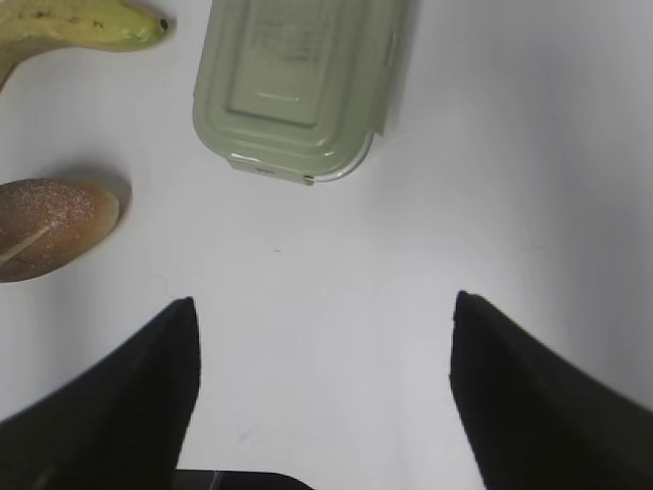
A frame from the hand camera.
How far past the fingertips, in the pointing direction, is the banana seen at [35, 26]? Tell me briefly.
That'd be 26.4cm.
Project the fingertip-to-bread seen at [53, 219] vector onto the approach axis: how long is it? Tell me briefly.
19.0cm along the approach axis.
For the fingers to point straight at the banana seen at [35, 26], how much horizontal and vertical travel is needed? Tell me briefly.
I'd say 18.6cm left and 5.6cm up.
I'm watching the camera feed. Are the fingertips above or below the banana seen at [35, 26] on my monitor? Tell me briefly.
In the photo, the fingertips are below the banana seen at [35, 26].
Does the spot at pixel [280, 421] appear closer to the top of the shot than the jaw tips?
No.
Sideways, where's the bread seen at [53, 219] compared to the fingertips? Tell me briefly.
Roughly 16.4cm left for the bread seen at [53, 219].
